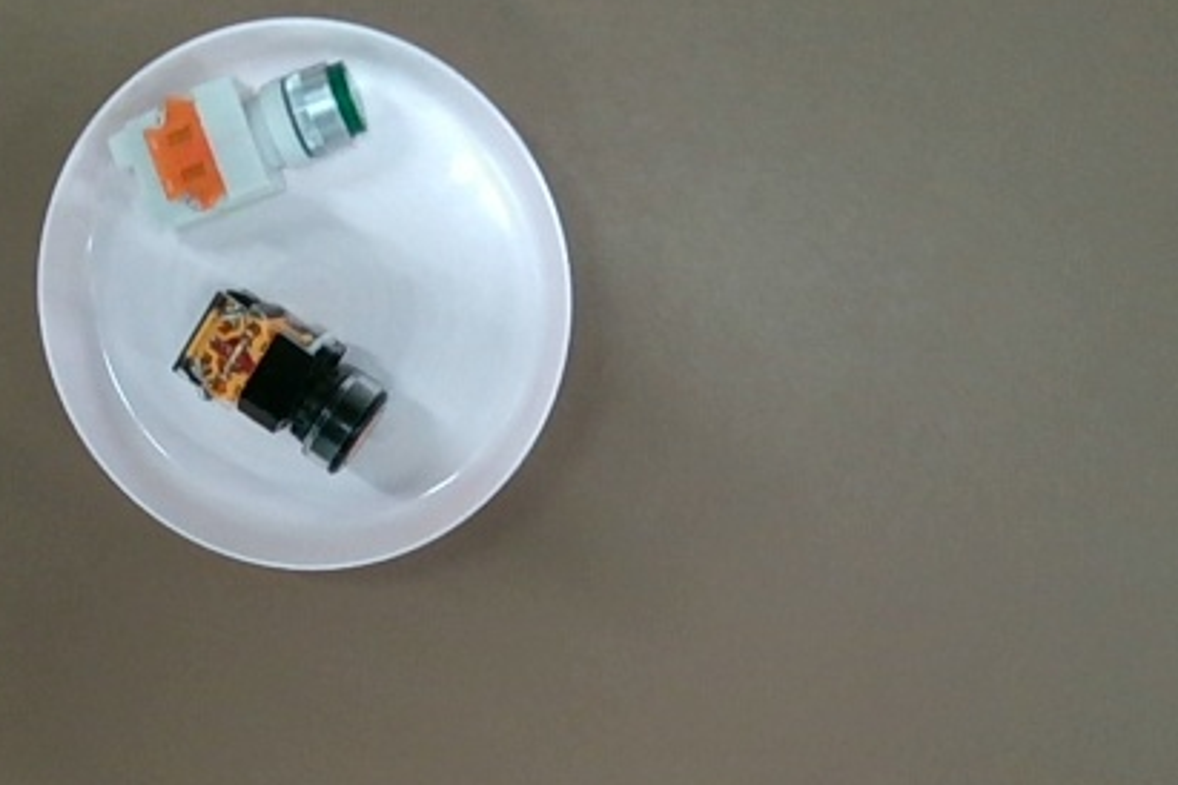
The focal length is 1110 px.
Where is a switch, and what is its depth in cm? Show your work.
Pixel: (273, 368)
Edges: (199, 325), (368, 427)
Size in pixels = √((368 - 199)² + (427 - 325)²) = 197 px
Real size ≈ 6.6 cm
Depth = focal length · real size / size in pixels = 1110 · 6.6 / 197 = 37.2 cm
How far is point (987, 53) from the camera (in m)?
0.35
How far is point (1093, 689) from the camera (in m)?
0.40
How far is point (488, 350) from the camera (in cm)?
38.3
